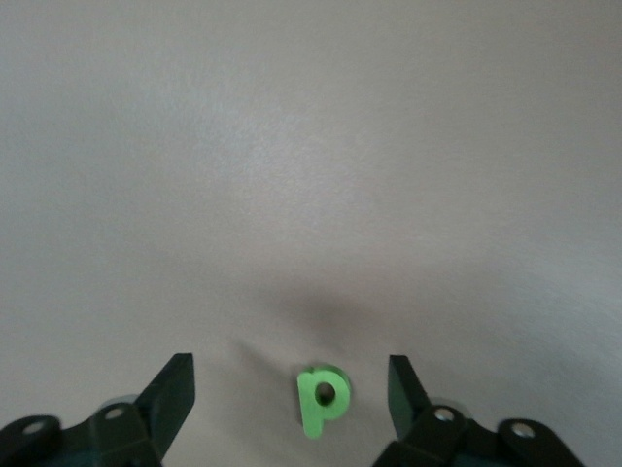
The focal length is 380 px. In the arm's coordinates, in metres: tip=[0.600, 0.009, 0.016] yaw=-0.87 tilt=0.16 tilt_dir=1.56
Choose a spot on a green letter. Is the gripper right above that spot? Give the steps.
Green letter: pixel (323, 384)
Going straight down, the gripper lands at: (299, 362)
Gap right in the picture ≈ 0.012 m
Gap up in the picture ≈ -0.010 m
Picture right, in the arm's axes = (cos(yaw), sin(yaw)) = (cos(-0.87), sin(-0.87)) = (0.645, -0.764)
Picture up, in the arm's axes = (-sin(yaw), cos(yaw)) = (0.764, 0.645)
Move = gap right * picture right + gap up * picture up = 0.012 * (0.645, -0.764) + (-0.010) * (0.764, 0.645) = (0.000, -0.016) m
Target = tip + move = (0.600, 0.009) + (0.000, -0.016) = (0.600, -0.007) m
Distance to move = sqrt(0.000^2 + (-0.016)^2) = 0.016 m
Lined up (within 0.02 m)? 0.016 < 0.02, so yes
